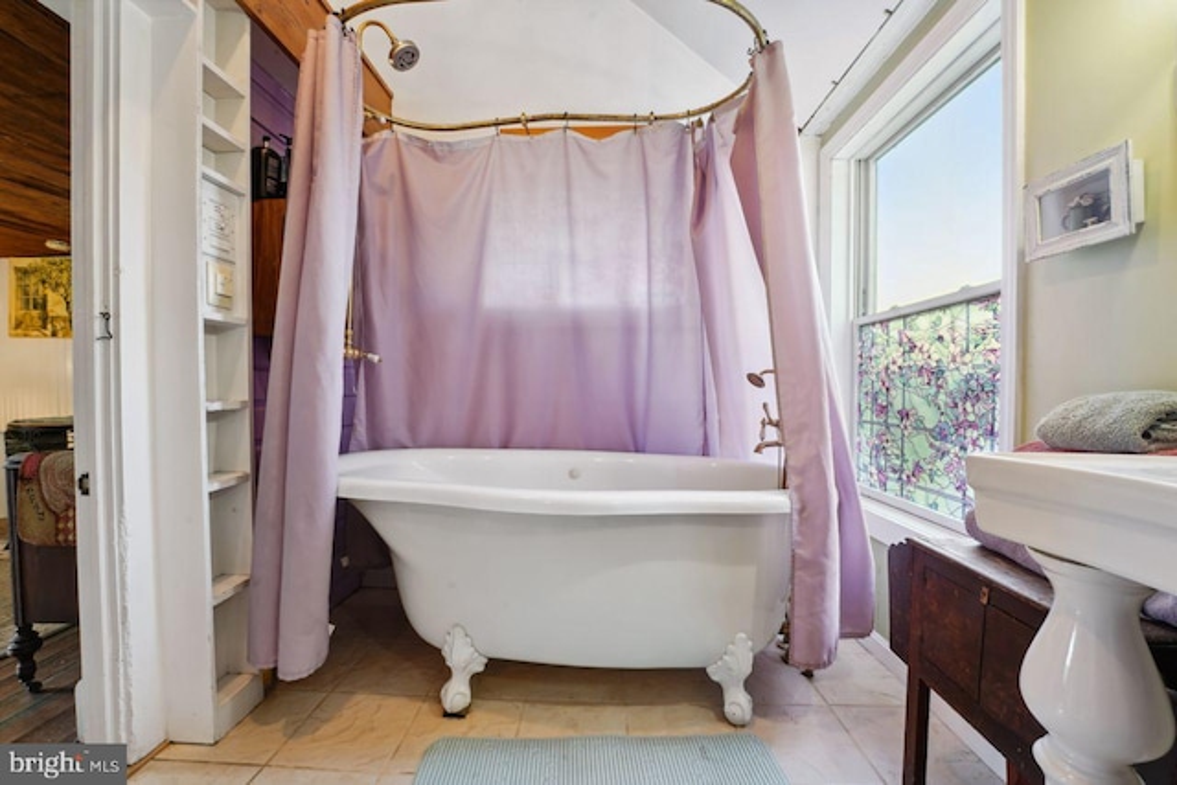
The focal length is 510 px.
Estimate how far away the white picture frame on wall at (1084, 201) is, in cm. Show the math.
Edge pixels: (1024, 215), (1144, 184)
Physical span ~ 24.1 cm
Span in pixels = sqrt((1144 - 1024)**2 + (215 - 184)**2) = 124 px
Distance = focal length * physical span / span in pixels = 510 * 24.1 / 124 = 99.1 cm
